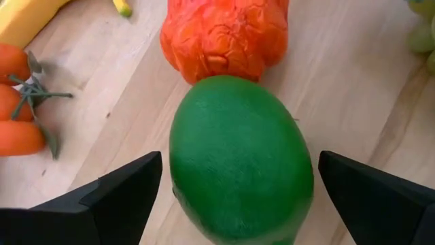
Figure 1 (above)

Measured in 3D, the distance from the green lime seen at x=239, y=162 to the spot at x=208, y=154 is 1.4 centimetres.
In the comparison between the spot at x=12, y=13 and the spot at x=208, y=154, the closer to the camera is the spot at x=208, y=154.
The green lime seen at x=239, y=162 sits 8.7 centimetres from the camera.
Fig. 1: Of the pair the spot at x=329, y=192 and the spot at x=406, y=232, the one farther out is the spot at x=329, y=192.
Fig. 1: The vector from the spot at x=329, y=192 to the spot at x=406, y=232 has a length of 3.6 centimetres.
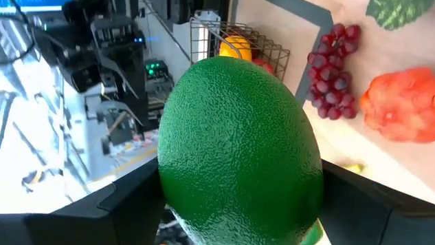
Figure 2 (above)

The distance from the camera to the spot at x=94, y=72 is 35.3 centimetres.
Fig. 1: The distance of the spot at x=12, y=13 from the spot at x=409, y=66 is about 35.3 centimetres.
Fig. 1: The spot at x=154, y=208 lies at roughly 15.7 centimetres from the camera.
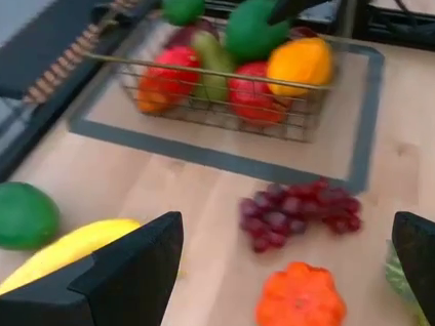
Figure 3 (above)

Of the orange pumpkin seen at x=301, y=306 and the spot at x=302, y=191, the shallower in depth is the orange pumpkin seen at x=301, y=306.
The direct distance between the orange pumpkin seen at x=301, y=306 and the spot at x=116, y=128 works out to 34.0 centimetres.
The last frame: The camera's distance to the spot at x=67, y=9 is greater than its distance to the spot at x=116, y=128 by 186.0 centimetres.
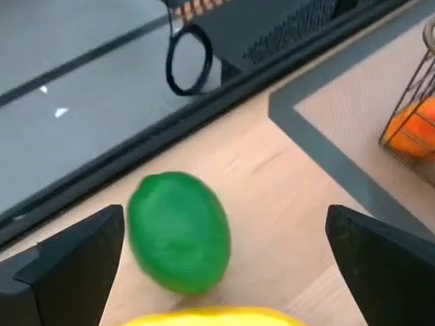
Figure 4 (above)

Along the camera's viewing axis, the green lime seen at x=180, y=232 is 19.1 centimetres out.
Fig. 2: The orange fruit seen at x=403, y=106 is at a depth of 20.8 centimetres.
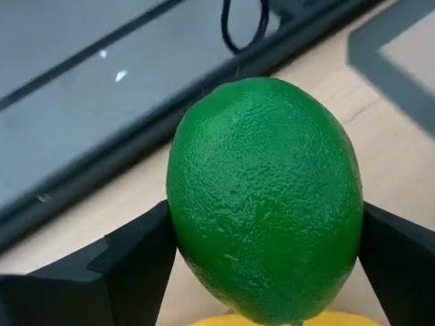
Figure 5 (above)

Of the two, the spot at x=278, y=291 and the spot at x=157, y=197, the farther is the spot at x=157, y=197.
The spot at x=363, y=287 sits 15.8 centimetres from the camera.
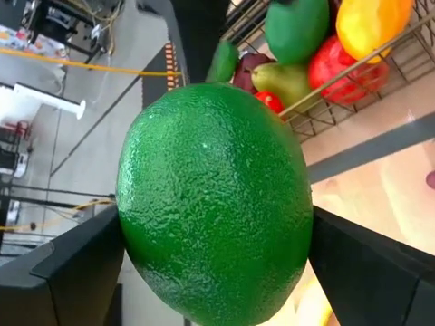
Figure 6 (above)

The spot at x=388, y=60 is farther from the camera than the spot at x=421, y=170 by 4.6 centimetres.
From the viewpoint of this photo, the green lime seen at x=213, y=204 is 8.0 centimetres away.
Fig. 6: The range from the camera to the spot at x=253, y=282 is 8.3 centimetres.
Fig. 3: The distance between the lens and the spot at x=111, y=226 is 35.2 centimetres.
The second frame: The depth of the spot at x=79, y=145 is 387.9 centimetres.
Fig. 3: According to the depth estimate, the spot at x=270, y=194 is 33.6 centimetres from the camera.
